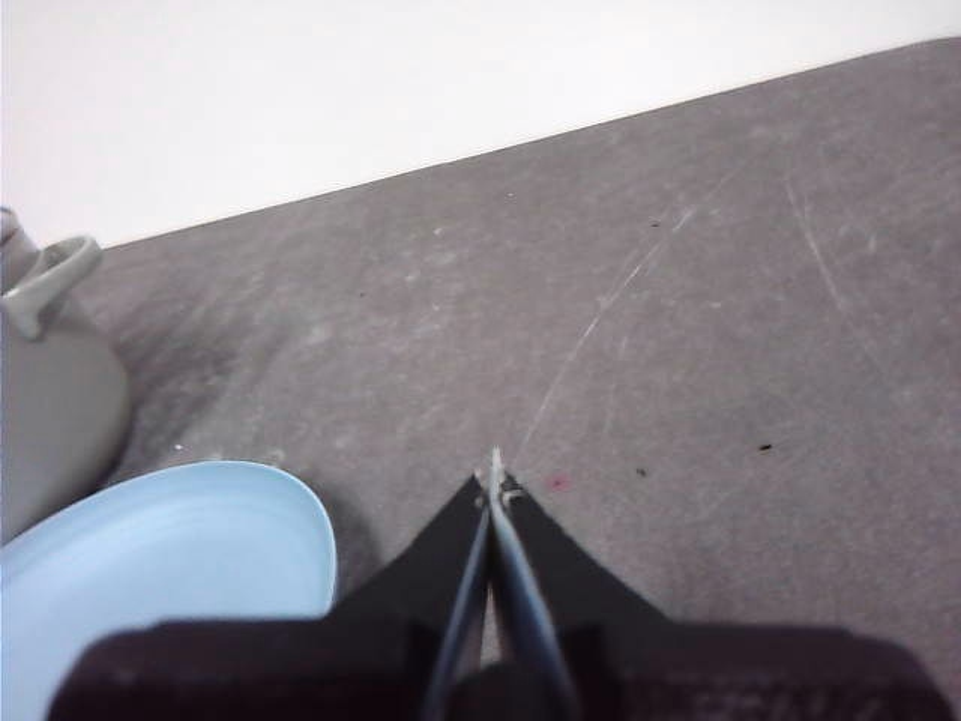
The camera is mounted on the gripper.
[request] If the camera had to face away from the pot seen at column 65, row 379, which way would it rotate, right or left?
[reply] right
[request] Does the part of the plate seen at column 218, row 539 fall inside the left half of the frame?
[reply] yes
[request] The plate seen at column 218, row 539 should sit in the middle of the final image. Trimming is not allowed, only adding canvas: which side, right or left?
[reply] left
